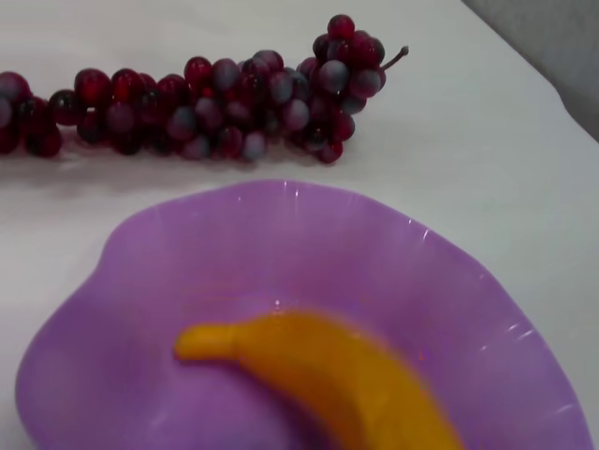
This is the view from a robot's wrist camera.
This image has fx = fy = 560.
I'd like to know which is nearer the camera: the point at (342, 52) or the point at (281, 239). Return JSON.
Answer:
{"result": "point at (281, 239)"}
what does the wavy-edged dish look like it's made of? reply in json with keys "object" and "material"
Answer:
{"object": "wavy-edged dish", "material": "plastic, by the look of it"}
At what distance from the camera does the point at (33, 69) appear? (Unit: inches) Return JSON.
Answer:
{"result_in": 15.1}
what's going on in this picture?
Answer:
a yellow banana sits in a wavy-edged purple dish on a white surface, with a long bunch of shiny red and purple grapes, probably fake, lying behind it.
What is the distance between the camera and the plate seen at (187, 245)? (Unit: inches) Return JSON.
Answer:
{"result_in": 11.3}
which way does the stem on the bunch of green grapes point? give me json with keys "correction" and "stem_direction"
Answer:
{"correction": "the grapes are dark red and purple, not green", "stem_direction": "to the right and slightly up"}
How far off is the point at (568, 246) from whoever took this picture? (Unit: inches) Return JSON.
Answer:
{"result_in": 16.0}
